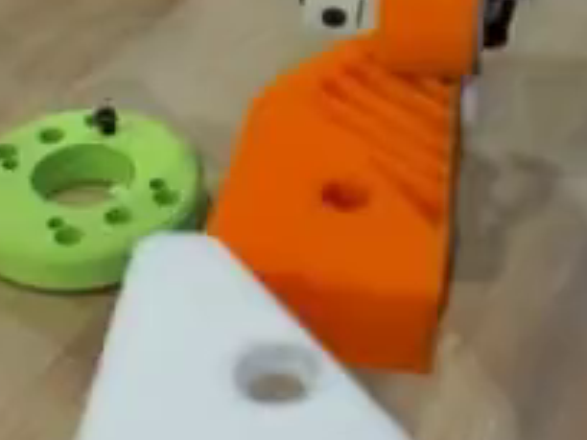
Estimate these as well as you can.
Is it point [145, 99] or point [148, 372] that's farther from the camera? Answer in JSON.
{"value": "point [145, 99]"}

camera to point [366, 409] distance pls
(in millimetres) Answer in JSON.
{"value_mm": 130}

What is the distance between the camera and point [56, 162] (millimetres)? Answer in JSON.
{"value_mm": 421}

Which lies at a shorter distance from the camera: point [243, 355] or point [317, 165]? Answer in JSON.
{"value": "point [243, 355]"}

Based on this photo, what's the distance between point [395, 113] and point [145, 99] (millimetres)? Answer in JSON.
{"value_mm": 306}

